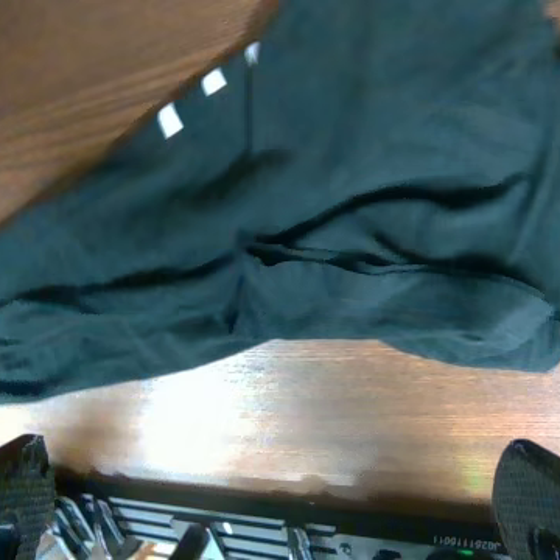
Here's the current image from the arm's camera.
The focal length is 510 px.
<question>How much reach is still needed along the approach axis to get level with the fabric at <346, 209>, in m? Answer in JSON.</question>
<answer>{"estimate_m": 0.209}</answer>
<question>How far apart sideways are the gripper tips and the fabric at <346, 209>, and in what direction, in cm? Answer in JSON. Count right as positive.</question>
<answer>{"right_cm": 4.0}</answer>
